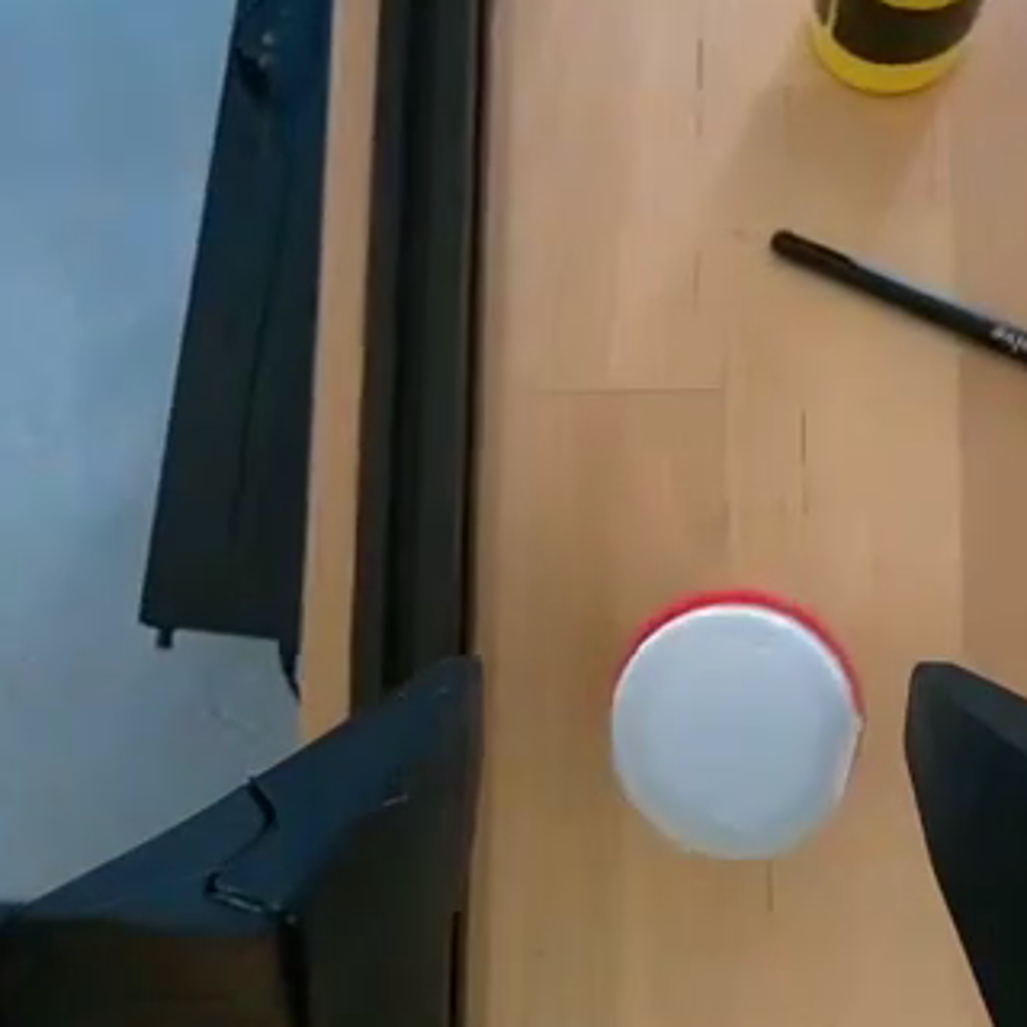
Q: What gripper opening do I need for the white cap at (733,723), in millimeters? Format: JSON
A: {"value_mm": 26}
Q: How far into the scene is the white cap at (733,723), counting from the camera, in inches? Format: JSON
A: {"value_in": 4.3}
